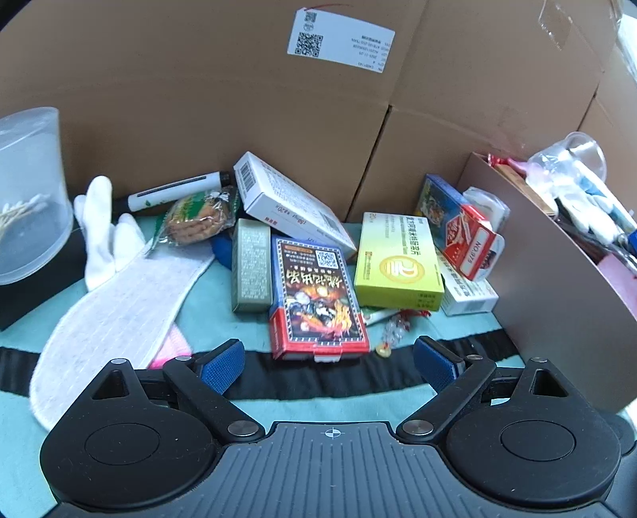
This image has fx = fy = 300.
The card pack near (316, 297) is how far from the camera?
Options: 75 millimetres | 122 millimetres | 196 millimetres
196 millimetres
In this picture, how far from the camera is the bin wall near (557, 287)?
Options: 201 millimetres | 588 millimetres | 344 millimetres
201 millimetres
Of the spot at (507, 134) and the spot at (81, 222), which lies nearer to the camera?
Options: the spot at (507, 134) | the spot at (81, 222)
the spot at (81, 222)
Would you say the spot at (234, 485) sits under 30 millimetres away from the camera?
Options: Yes | No
No
